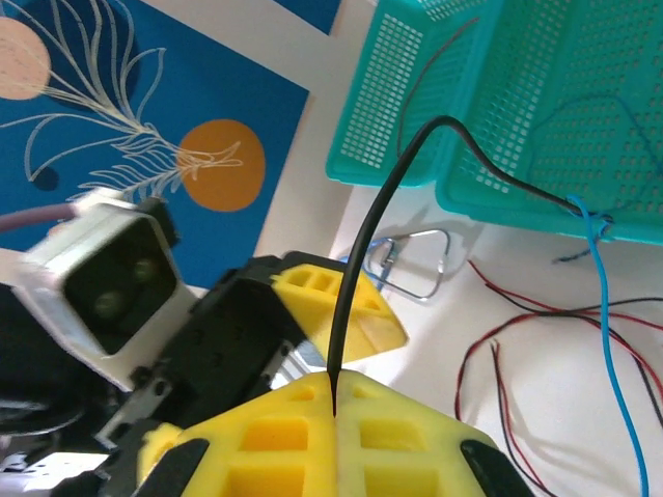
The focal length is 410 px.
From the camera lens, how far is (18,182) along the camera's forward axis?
581mm

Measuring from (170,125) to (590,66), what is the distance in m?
0.594

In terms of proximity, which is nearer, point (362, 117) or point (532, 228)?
point (532, 228)

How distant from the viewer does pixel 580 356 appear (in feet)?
1.324

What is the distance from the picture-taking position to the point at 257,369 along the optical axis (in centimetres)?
20.2

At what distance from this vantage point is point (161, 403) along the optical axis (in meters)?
0.170

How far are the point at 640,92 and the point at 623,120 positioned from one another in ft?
0.099

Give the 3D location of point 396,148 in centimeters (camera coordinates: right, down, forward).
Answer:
(11.4, -17.4, 71.4)

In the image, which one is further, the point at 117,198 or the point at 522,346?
the point at 522,346

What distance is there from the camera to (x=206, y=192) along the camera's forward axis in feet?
2.348

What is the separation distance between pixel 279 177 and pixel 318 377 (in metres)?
0.716

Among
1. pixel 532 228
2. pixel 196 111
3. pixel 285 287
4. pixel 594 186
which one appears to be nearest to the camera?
pixel 285 287

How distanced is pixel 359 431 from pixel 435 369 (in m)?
0.508

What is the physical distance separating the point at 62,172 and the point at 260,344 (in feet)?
1.861

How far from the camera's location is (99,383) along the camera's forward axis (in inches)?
8.44

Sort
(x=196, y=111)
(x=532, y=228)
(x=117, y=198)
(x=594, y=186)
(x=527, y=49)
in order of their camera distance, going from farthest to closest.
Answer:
(x=196, y=111)
(x=527, y=49)
(x=594, y=186)
(x=532, y=228)
(x=117, y=198)

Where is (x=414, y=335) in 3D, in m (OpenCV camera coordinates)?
(0.118, 0.124, 0.583)

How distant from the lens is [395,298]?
0.632m

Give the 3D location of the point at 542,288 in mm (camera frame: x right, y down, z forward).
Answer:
(234, 45, 451)

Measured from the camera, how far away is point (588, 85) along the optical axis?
0.461 m

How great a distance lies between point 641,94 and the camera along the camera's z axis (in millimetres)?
413

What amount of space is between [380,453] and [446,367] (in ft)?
1.647

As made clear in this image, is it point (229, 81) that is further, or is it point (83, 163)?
point (229, 81)
